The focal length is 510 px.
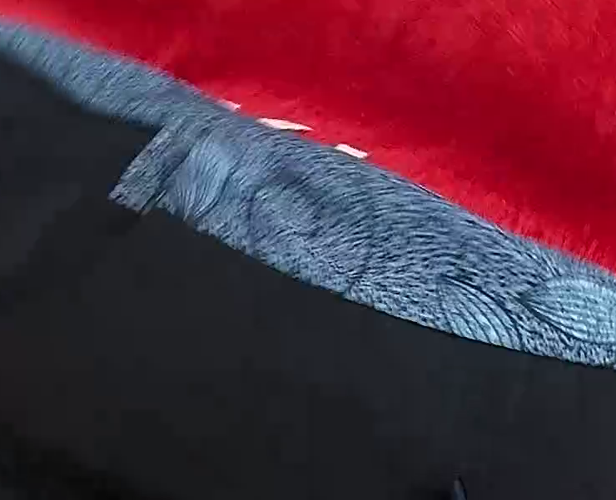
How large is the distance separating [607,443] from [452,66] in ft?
0.610

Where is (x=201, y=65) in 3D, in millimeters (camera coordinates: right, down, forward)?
(-69, -118, 306)

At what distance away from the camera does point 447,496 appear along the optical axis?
10.6 cm

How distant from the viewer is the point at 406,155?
26.2cm

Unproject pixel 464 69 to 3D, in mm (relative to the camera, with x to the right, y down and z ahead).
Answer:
(71, -90, 230)

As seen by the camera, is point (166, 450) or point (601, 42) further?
point (601, 42)

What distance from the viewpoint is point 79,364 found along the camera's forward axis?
0.130 meters

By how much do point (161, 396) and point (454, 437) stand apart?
0.075m

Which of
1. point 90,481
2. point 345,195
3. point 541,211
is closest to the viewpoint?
point 90,481

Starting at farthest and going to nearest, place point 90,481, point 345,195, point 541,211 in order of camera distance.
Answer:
point 541,211
point 345,195
point 90,481

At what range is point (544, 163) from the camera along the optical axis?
0.238m

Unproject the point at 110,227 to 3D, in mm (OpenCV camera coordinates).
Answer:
(-68, -10, 168)

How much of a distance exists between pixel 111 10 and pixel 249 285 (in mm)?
263

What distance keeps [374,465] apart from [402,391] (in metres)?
0.022

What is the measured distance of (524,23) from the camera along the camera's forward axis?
0.659 feet

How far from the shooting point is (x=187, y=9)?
281 mm

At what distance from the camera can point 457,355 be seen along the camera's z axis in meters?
0.134

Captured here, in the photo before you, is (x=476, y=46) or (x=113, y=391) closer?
(x=113, y=391)

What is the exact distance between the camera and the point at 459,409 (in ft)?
0.402

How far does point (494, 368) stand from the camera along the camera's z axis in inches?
5.12

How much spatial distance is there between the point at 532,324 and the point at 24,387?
14.5 centimetres

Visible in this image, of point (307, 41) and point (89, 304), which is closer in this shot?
point (89, 304)

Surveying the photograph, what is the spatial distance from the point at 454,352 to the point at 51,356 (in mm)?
114
